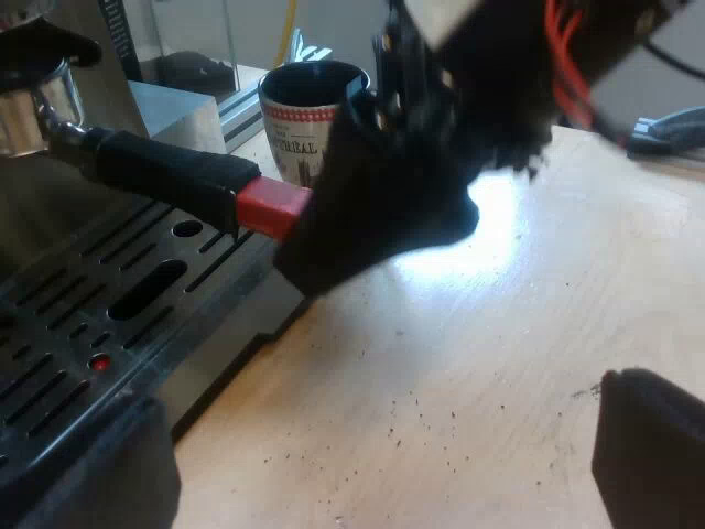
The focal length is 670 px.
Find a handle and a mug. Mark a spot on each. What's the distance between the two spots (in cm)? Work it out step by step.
Handle: at (165, 168), depth ≈ 28.6 cm
Mug: at (312, 121), depth ≈ 45.3 cm
Gap in the image plane ≈ 7.8 cm
Depth gap = 45.3 - 28.6 = 16.7 cm
Straight-line distance = sqrt(gap in the image plane^2 + depth gap^2) = sqrt(7.8^2 + 16.7^2) = 18.4 cm
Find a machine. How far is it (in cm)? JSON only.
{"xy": [110, 44], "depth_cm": 41.1}
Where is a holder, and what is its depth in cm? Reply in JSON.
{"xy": [66, 132], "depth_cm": 30.3}
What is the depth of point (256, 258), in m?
0.392
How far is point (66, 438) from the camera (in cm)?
29.9
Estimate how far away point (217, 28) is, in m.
0.741
